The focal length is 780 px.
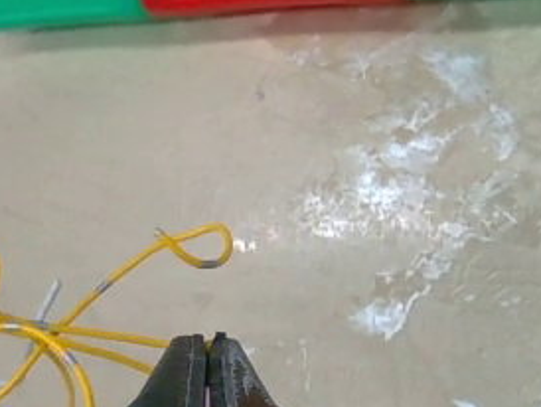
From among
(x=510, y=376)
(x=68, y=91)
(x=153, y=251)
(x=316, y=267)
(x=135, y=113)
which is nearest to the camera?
(x=510, y=376)

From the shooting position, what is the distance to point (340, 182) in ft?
1.07

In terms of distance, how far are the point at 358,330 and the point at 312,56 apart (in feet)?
0.40

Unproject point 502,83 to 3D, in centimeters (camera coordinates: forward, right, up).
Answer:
(30.3, 8.7, 4.4)

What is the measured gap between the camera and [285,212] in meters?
0.34

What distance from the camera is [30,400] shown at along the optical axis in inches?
15.29

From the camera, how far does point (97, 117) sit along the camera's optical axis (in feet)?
1.32

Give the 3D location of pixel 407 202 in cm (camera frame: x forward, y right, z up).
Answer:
(31.2, 5.4, 0.0)

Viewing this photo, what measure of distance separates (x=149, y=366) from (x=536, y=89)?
0.20 meters

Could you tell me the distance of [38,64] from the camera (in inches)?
17.02

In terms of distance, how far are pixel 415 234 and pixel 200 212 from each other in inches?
4.06

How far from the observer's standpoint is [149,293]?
0.36 m

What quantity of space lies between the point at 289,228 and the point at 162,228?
68mm

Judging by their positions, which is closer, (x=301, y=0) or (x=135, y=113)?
(x=301, y=0)

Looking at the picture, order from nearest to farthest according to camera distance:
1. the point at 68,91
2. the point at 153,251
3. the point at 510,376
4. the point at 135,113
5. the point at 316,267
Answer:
the point at 510,376 < the point at 316,267 < the point at 153,251 < the point at 135,113 < the point at 68,91

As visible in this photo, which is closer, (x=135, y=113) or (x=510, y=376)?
(x=510, y=376)

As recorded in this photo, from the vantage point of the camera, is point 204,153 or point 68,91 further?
point 68,91

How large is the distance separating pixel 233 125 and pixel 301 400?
12.7 cm

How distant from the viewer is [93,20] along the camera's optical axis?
1.256 feet

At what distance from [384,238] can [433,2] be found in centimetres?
9.7

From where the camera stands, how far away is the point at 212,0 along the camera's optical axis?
341 mm

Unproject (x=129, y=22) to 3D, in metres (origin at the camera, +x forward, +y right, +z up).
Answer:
(0.403, -0.073, 0.092)

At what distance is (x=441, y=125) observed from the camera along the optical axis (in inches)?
12.27
